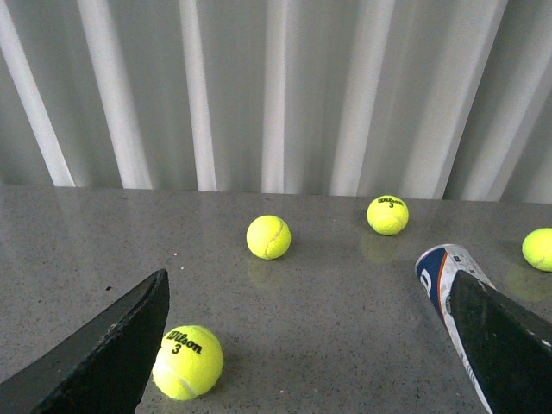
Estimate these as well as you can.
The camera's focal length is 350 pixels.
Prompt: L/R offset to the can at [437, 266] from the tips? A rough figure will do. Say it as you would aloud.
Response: right: eighteen centimetres

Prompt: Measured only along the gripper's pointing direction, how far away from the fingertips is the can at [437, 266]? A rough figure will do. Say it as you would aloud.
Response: twenty-three centimetres

